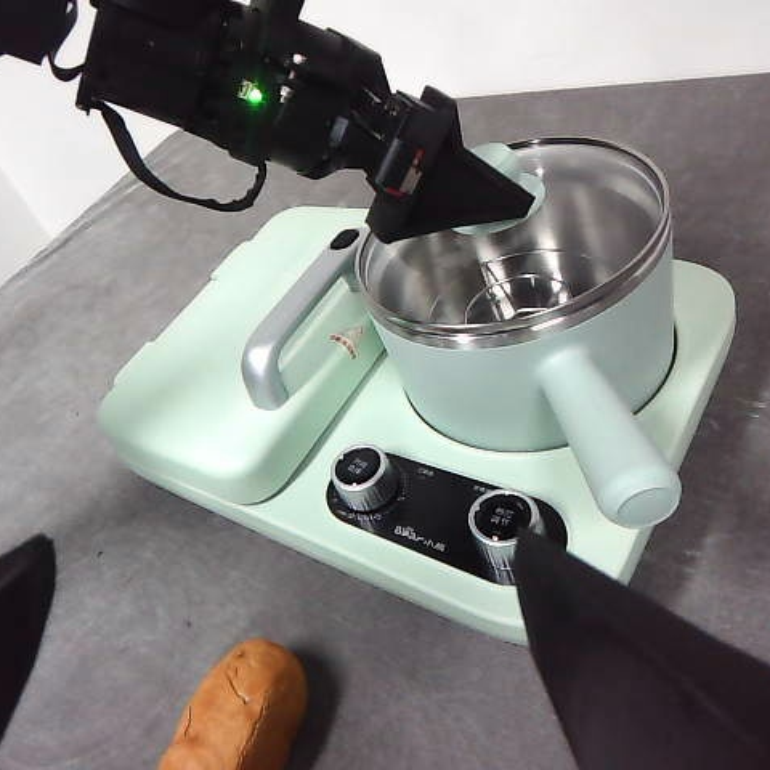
- the potato left/right of gripper: Left
